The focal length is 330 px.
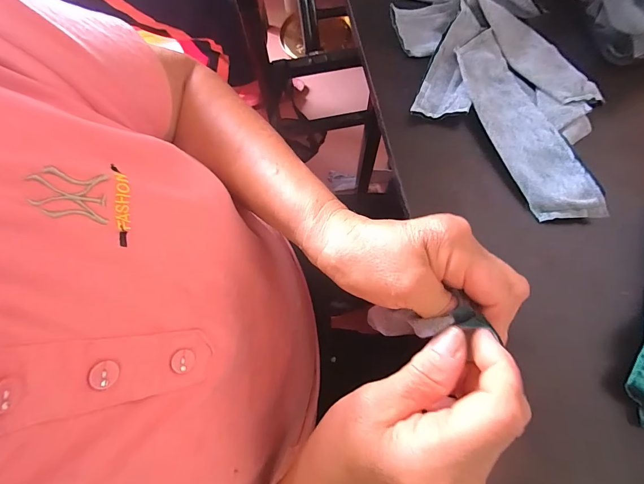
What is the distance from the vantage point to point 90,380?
154 mm

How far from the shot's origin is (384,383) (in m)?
0.180

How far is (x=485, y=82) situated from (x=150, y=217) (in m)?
0.310

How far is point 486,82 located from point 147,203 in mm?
308

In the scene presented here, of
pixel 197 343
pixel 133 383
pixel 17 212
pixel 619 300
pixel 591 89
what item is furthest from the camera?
pixel 591 89

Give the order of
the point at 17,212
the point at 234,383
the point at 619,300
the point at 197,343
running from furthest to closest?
the point at 619,300
the point at 234,383
the point at 197,343
the point at 17,212

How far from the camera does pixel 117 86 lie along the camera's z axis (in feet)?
0.709

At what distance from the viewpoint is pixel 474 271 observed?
185 mm

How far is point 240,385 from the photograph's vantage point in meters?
0.224

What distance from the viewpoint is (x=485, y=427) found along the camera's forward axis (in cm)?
14.7

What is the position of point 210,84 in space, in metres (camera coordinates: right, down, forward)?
(-0.096, -0.136, 0.289)

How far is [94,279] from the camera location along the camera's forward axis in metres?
0.160

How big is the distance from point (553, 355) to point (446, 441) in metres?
0.167

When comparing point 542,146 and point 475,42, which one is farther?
point 475,42

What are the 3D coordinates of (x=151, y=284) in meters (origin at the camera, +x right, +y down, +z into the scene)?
(-0.092, 0.023, 0.181)

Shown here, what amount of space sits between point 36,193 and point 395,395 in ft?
0.631

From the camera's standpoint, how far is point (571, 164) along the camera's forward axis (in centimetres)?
28.0

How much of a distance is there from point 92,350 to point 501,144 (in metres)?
0.326

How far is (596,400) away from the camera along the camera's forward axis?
24.5cm

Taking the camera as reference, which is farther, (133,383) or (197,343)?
(197,343)

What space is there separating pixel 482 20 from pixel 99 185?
364 mm

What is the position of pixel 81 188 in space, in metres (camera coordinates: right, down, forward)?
(-0.116, -0.026, 0.161)
